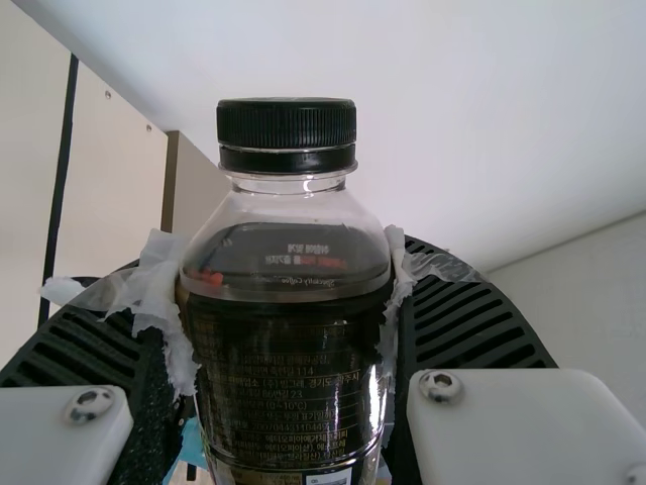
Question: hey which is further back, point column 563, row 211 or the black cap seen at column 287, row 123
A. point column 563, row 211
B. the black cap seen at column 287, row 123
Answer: A

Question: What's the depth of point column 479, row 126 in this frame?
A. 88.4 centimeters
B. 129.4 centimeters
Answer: A

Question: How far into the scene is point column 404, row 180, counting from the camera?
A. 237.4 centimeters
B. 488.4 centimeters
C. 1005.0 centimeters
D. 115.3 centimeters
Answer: D

